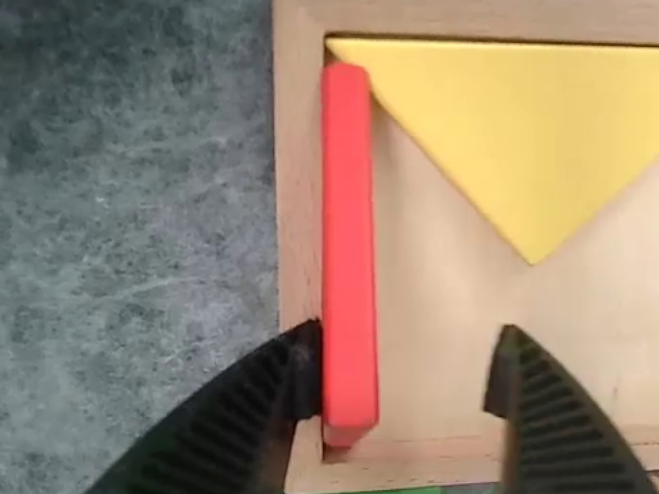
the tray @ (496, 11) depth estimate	5.2 inches
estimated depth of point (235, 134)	5.4 inches
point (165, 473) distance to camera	3.4 inches
